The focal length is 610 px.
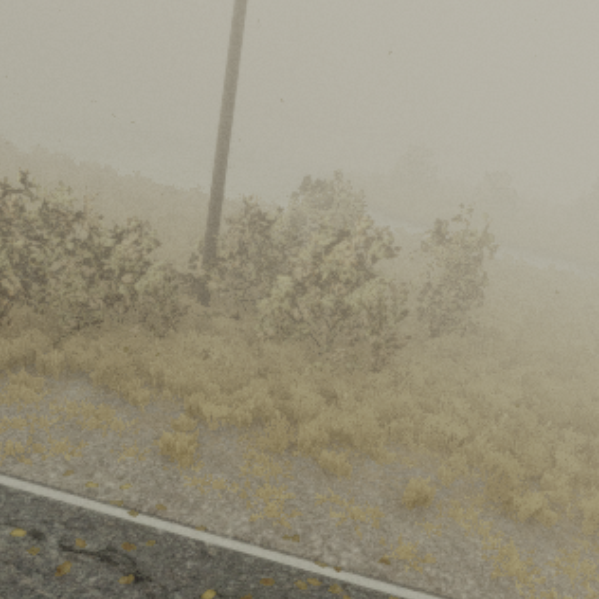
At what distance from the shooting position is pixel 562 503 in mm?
8764

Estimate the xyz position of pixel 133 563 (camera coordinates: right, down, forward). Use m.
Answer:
(-1.80, 2.89, 6.41)

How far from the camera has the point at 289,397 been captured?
1080cm

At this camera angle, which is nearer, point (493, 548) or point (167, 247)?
point (493, 548)

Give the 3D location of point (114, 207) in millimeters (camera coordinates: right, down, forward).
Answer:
(-6148, -2915, 22007)

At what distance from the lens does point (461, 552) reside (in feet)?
24.5

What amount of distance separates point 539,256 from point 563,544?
21568 mm

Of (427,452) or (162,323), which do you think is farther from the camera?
(162,323)

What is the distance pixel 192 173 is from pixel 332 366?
24.1 meters

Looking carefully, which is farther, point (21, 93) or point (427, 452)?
point (21, 93)

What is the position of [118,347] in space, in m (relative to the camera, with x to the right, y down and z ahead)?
(-3.39, 0.99, 11.85)

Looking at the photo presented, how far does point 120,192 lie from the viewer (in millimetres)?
23047

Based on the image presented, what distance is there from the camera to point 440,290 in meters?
14.3

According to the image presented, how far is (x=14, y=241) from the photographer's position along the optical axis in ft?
35.8

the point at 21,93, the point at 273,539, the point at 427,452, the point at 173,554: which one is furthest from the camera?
the point at 21,93

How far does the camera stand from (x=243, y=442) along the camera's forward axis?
9.34 m

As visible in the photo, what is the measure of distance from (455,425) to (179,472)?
4.83 metres

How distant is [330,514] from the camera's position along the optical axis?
7.85 m

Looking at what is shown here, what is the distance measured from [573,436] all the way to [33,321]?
1017 cm

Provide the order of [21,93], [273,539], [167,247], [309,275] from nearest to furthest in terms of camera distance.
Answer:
[273,539]
[309,275]
[167,247]
[21,93]
